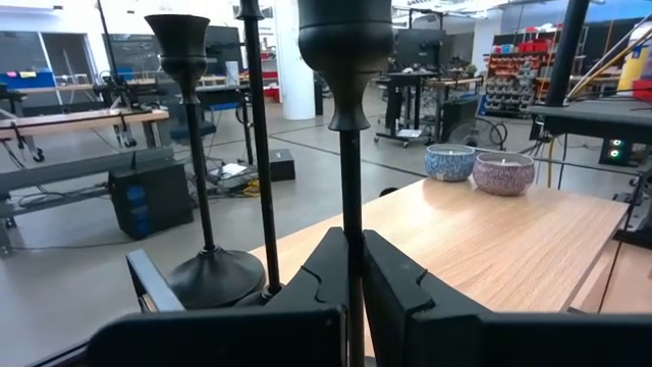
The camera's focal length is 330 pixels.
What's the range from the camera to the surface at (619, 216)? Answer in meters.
0.304 m.
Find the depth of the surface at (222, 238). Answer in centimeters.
270.0 cm.
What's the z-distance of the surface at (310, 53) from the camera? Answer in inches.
3.5 in.
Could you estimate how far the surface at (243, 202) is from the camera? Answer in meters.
3.376 m.
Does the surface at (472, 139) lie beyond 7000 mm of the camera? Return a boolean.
False
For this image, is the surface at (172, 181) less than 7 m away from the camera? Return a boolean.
True
